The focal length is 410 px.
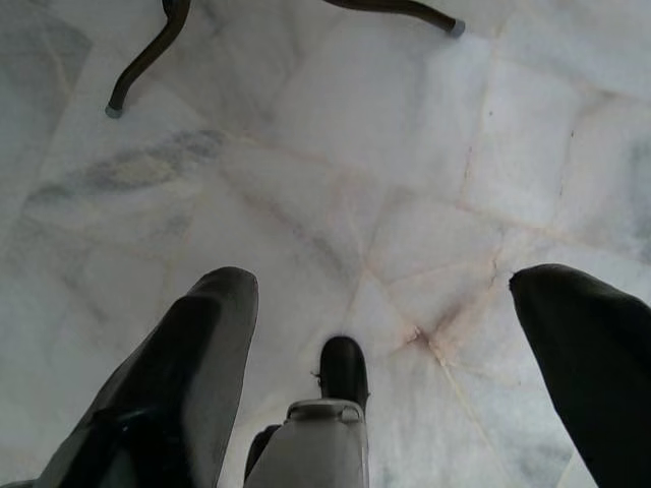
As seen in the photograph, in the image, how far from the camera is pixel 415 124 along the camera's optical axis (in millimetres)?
686

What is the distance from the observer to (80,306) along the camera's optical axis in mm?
720

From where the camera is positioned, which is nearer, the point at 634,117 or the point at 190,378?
the point at 190,378

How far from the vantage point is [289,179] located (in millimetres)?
698

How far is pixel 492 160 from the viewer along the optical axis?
0.667 m

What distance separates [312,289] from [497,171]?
35.7 centimetres

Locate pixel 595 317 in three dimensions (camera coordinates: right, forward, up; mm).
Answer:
(48, 73, -14)

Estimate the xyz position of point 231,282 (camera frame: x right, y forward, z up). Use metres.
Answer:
(-0.020, 0.089, -0.009)

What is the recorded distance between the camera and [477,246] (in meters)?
0.654

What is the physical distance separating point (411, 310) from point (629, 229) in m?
0.360

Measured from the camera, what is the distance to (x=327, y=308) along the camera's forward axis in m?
0.668

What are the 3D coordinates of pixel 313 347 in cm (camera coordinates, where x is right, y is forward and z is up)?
(-1.8, 66.3, -17.4)

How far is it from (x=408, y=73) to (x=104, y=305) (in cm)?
66.0

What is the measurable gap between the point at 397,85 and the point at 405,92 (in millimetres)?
18

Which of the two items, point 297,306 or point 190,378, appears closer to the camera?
point 190,378

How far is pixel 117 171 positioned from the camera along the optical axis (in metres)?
0.742

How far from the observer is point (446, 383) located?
0.635 metres

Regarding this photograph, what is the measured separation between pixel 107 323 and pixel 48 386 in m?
0.152

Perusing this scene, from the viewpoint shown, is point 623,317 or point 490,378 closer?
point 623,317

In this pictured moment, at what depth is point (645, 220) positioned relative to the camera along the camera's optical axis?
24.93 inches

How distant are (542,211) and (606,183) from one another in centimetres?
10.9
